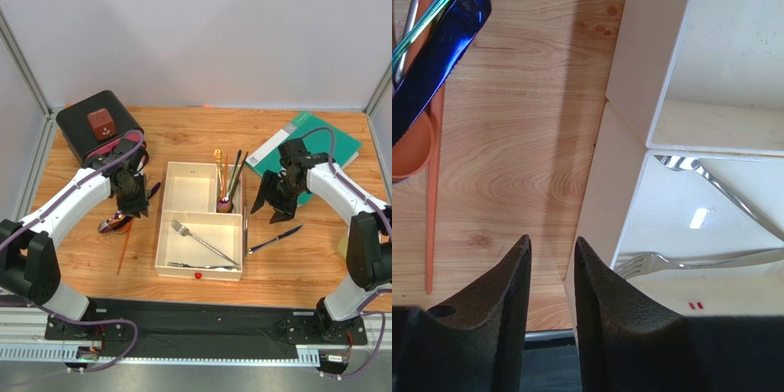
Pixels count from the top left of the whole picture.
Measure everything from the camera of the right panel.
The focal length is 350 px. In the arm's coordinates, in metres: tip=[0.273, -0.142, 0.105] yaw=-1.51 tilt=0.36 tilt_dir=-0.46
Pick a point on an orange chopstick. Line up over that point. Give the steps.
Orange chopstick: pixel (433, 204)
Spot straight below the gripper: (526, 148)
Offset right in the image ≈ -0.065 m
Offset up in the image ≈ -0.037 m
Image right, in the arm's axes = (cos(yaw), sin(yaw)) = (cos(-1.51), sin(-1.51)) = (0.061, -0.998)
Image up, in the arm's axes = (-sin(yaw), cos(yaw)) = (0.998, 0.061)
Move = offset right × image right + offset up × image up = -0.065 × (0.061, -0.998) + (-0.037) × (0.998, 0.061) = (-0.041, 0.063) m
Target = tip + move = (0.273, -0.142) + (-0.041, 0.063) = (0.232, -0.079) m
Length of the move = √((-0.041)² + 0.063²) = 0.075 m
Lined up to begin with (within 0.02 m)? 0.075 ≥ 0.02, so no
